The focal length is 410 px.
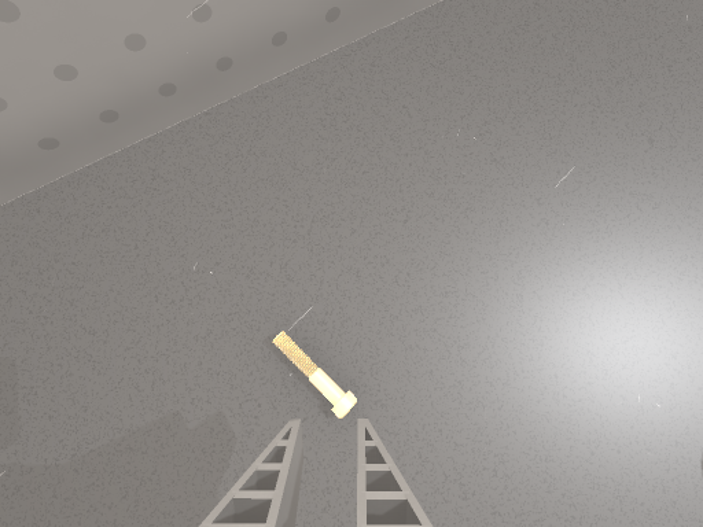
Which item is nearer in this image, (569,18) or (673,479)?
(673,479)

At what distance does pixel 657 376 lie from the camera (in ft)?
0.68

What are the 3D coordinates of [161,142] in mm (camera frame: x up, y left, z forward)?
(72, 112, 245)

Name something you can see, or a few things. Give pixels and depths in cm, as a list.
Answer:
- bolt [316, 376]: 20.1 cm

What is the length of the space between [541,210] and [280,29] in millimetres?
195

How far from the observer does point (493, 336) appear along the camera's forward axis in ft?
0.70

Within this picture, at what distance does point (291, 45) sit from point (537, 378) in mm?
255

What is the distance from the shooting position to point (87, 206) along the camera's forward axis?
23.5 centimetres

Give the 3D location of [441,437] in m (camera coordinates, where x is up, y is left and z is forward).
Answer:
(-0.085, -0.044, 0.203)

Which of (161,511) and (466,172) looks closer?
(161,511)

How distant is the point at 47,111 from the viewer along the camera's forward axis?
0.23 metres

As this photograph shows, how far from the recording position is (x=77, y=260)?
0.23 metres

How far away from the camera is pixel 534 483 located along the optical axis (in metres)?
0.20

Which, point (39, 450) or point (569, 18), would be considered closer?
point (39, 450)

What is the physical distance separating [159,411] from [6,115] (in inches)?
7.05

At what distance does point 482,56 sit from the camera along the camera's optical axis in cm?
25.6

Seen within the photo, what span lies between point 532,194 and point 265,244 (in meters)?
0.15

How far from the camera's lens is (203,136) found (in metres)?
0.24
